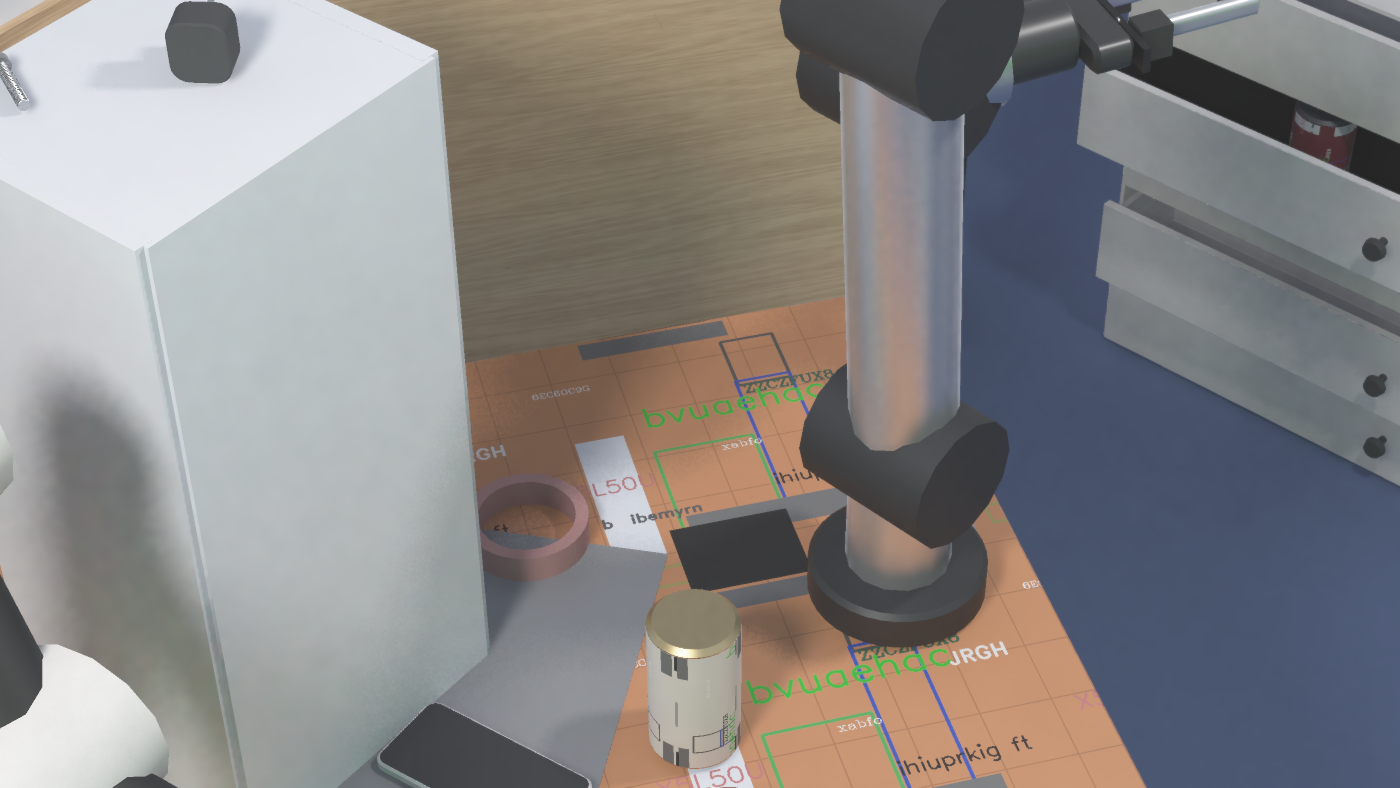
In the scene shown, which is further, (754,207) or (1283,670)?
(1283,670)

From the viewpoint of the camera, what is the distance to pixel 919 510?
1.834m

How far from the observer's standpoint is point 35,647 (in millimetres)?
1357

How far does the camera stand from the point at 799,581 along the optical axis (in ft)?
6.535

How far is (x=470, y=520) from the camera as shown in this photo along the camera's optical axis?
183.9 cm

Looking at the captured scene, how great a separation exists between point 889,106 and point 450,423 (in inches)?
14.83

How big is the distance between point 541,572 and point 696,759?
227mm

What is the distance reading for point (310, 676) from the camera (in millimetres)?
1754

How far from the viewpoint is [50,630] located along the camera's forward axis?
1795 millimetres

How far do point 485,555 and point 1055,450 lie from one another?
1.485 meters

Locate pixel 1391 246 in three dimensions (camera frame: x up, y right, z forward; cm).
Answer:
(16.6, 77.8, 293.1)

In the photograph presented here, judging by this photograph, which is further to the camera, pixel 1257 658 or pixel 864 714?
pixel 1257 658

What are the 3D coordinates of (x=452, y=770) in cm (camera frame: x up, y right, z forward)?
(-26.6, -17.5, 183.9)

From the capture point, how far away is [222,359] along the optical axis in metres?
1.541

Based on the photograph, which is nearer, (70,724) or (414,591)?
(70,724)

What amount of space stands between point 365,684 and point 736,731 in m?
0.264

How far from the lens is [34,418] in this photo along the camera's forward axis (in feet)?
5.364
